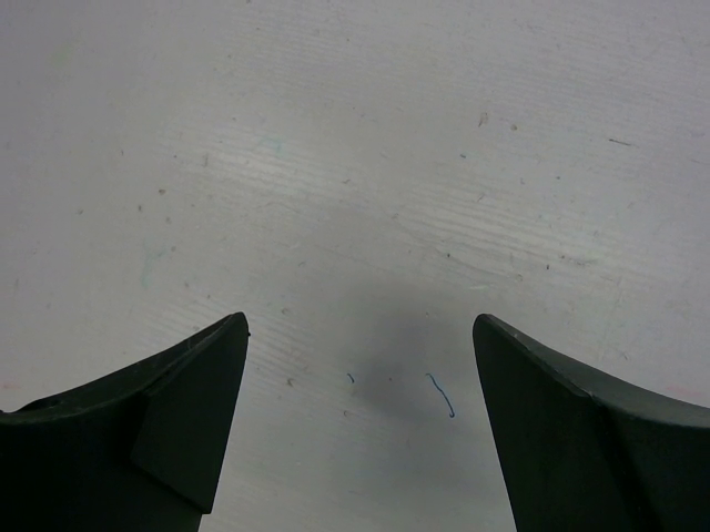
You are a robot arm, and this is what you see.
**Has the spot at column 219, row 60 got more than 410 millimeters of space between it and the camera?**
No

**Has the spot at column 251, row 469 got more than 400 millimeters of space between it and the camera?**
No

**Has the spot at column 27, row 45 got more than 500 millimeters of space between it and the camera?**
No

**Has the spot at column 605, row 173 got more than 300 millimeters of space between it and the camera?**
No

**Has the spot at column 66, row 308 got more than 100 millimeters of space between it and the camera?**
Yes

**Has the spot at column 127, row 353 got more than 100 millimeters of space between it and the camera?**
Yes

